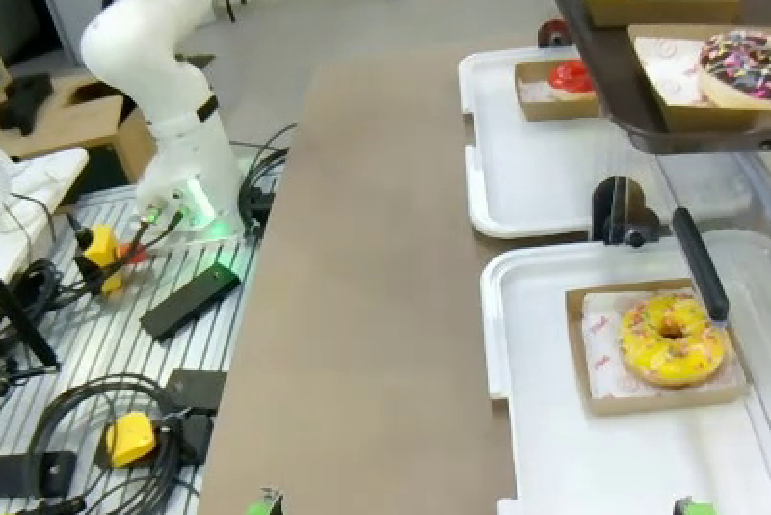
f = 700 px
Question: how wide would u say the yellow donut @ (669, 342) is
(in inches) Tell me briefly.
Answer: Width-wise, the yellow donut @ (669, 342) comes in at 3.5 in.

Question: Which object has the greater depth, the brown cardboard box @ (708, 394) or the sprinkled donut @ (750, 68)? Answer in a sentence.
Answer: Comparing the brown cardboard box @ (708, 394) with the sprinkled donut @ (750, 68), the object at greater depth is the brown cardboard box.

